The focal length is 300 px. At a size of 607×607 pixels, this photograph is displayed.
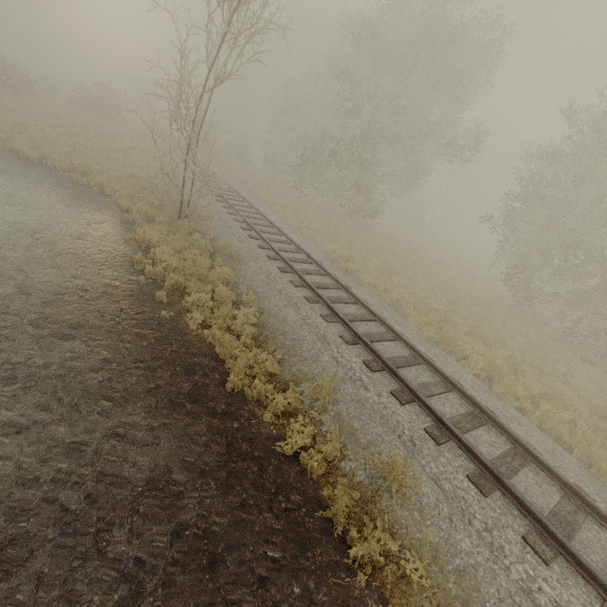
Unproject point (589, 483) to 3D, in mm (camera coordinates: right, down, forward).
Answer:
(6087, 3826, 6461)

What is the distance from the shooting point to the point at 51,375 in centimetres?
527

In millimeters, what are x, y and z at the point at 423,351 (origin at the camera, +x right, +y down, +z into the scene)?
(3515, 1403, 8891)

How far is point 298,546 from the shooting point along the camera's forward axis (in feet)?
13.8

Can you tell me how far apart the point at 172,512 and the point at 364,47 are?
24130mm

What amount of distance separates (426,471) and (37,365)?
7.08 meters

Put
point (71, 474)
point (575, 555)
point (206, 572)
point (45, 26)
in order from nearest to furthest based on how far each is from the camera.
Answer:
point (206, 572) < point (71, 474) < point (575, 555) < point (45, 26)

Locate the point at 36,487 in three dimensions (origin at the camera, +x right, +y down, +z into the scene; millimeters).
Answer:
(-3411, 2356, 3877)

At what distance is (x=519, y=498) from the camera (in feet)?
16.4

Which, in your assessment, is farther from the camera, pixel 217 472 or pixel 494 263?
pixel 494 263

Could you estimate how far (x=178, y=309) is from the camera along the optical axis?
7992mm

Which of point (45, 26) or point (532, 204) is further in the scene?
point (45, 26)

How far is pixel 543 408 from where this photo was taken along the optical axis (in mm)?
8820

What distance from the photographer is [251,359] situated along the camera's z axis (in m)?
6.54

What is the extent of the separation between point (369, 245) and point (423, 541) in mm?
18155

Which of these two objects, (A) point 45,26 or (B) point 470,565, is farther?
(A) point 45,26

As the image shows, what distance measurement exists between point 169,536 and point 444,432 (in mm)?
4998

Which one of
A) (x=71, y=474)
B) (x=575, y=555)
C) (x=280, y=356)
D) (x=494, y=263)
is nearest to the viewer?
(x=71, y=474)

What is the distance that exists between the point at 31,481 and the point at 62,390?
155 centimetres

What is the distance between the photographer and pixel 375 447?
5.44 m

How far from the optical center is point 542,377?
36.3 feet
